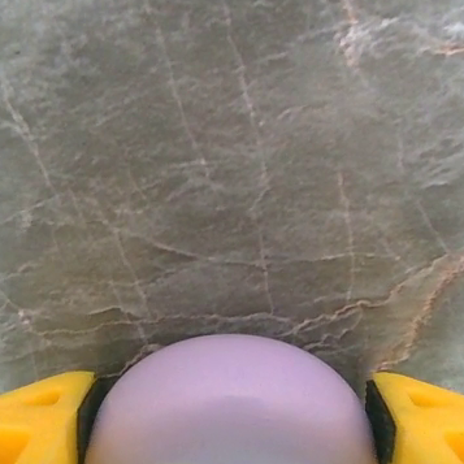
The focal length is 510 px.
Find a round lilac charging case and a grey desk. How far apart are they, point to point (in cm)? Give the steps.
Round lilac charging case: pixel (232, 399), depth: about 7.5 cm
Grey desk: pixel (206, 94), depth: about 7.5 cm
Difference across the image: about 4.5 cm
Depth difference = 7.5 - 7.5 = 0.0 cm
Straight-line distance = sqrt(difference across the image^2 + depth difference^2) = sqrt(4.5^2 + 0.0^2) = 4.5 cm
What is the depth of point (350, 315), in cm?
8.9
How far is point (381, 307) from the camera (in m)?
0.088
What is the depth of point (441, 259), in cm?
8.5
